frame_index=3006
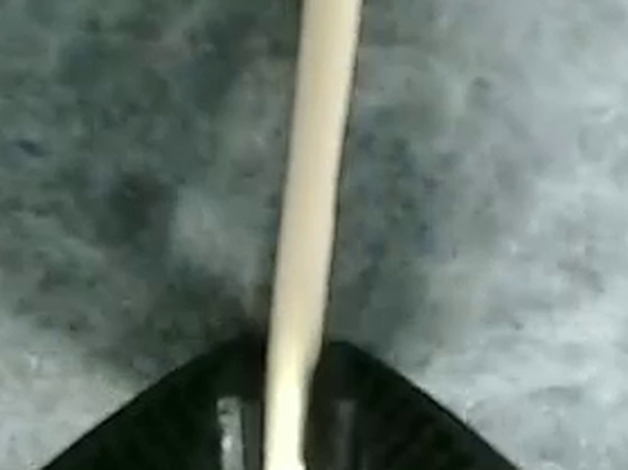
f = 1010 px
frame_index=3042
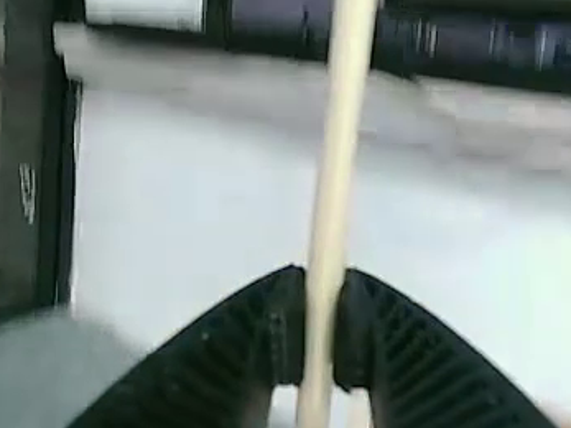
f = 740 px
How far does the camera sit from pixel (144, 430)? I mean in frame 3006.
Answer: 10.7 cm
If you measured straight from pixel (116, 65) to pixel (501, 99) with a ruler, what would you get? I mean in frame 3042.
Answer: 32.9 cm
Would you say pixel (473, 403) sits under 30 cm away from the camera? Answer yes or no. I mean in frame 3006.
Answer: yes
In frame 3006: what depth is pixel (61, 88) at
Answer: 11.2 cm
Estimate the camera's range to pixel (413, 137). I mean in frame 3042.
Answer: 42.6 cm
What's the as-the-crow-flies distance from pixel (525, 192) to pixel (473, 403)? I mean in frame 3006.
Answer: 2.9 cm
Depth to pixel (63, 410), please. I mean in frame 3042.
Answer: 56.0 cm
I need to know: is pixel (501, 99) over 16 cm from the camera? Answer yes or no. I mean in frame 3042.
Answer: yes
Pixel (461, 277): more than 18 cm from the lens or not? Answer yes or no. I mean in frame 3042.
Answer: yes
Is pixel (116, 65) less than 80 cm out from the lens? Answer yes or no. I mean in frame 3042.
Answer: yes
